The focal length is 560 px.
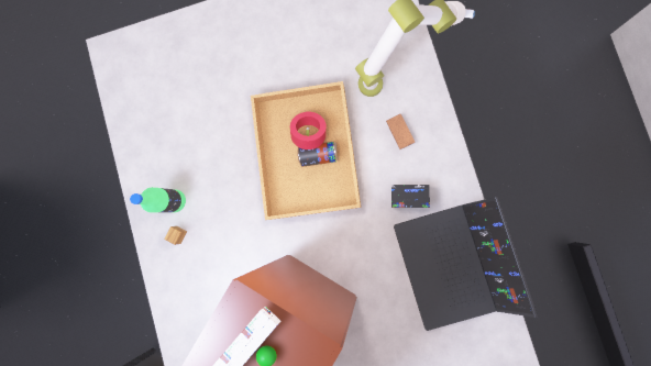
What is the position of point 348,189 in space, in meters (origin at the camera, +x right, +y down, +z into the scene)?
(0.073, 0.020, 1.798)

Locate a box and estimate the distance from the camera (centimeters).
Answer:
[410, 196], 171.1 centimeters

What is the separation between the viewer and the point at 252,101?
1.771 m

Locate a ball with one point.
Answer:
(266, 356)

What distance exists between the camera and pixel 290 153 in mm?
1823

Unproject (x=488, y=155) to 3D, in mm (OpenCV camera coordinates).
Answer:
(791, -134, 2691)

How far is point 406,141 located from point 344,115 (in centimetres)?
21.3

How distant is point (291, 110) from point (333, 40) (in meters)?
0.274

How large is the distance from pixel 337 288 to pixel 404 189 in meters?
0.362

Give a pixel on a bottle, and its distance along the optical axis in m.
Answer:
(160, 200), 1.653 m

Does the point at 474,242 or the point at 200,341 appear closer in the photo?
the point at 200,341

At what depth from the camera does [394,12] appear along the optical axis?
4.316 feet

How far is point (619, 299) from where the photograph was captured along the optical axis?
260.0 centimetres

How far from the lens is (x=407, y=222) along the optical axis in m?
1.765

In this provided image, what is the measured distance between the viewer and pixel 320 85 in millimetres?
1752

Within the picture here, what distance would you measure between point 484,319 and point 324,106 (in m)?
0.835

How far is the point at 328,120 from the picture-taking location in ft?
5.959

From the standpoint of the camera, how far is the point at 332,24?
1835 mm

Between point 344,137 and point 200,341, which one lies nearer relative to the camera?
point 200,341
